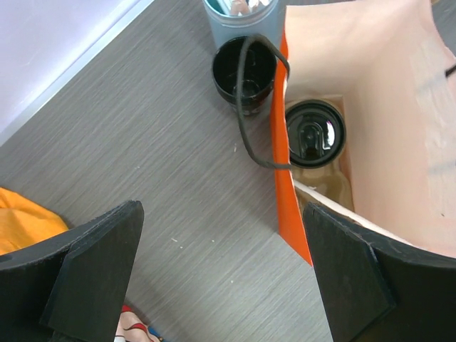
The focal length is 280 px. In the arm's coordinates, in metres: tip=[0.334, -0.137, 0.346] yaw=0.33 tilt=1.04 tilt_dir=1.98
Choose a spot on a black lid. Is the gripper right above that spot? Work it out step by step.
Black lid: at (315, 126)
Where the gripper would land: (250, 214)
Error right in the image ≈ 0.089 m
Error up in the image ≈ 0.107 m
Image right, in the arm's axes = (cos(yaw), sin(yaw)) = (cos(0.33), sin(0.33)) = (0.946, 0.324)
Image up, in the arm's axes = (-sin(yaw), cos(yaw)) = (-0.324, 0.946)
Move = error right * image right + error up * image up = 0.089 * (0.946, 0.324) + 0.107 * (-0.324, 0.946) = (0.050, 0.130) m
Target = tip + move = (0.334, -0.137) + (0.050, 0.130) = (0.384, -0.007) m
Length of the move = sqrt(0.050^2 + 0.130^2) = 0.139 m
Lined up (within 0.02 m)? 0.139 >= 0.02, so no
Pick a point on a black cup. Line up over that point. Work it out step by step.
Black cup: at (260, 62)
Where the gripper would land: (250, 214)
Error right in the image ≈ 0.022 m
Error up in the image ≈ 0.221 m
Image right, in the arm's axes = (cos(yaw), sin(yaw)) = (cos(0.33), sin(0.33)) = (0.946, 0.324)
Image up, in the arm's axes = (-sin(yaw), cos(yaw)) = (-0.324, 0.946)
Move = error right * image right + error up * image up = 0.022 * (0.946, 0.324) + 0.221 * (-0.324, 0.946) = (-0.051, 0.216) m
Target = tip + move = (0.334, -0.137) + (-0.051, 0.216) = (0.283, 0.079) m
Length of the move = sqrt((-0.051)^2 + 0.216^2) = 0.222 m
Lined up already (within 0.02 m)? 0.222 >= 0.02, so no
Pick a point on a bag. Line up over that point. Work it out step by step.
Bag: at (377, 55)
Where the gripper would land: (250, 214)
Error right in the image ≈ 0.146 m
Error up in the image ≈ 0.165 m
Image right, in the arm's axes = (cos(yaw), sin(yaw)) = (cos(0.33), sin(0.33)) = (0.946, 0.324)
Image up, in the arm's axes = (-sin(yaw), cos(yaw)) = (-0.324, 0.946)
Move = error right * image right + error up * image up = 0.146 * (0.946, 0.324) + 0.165 * (-0.324, 0.946) = (0.085, 0.203) m
Target = tip + move = (0.334, -0.137) + (0.085, 0.203) = (0.419, 0.066) m
Length of the move = sqrt(0.085^2 + 0.203^2) = 0.220 m
Lined up already (within 0.02 m)? 0.220 >= 0.02, so no
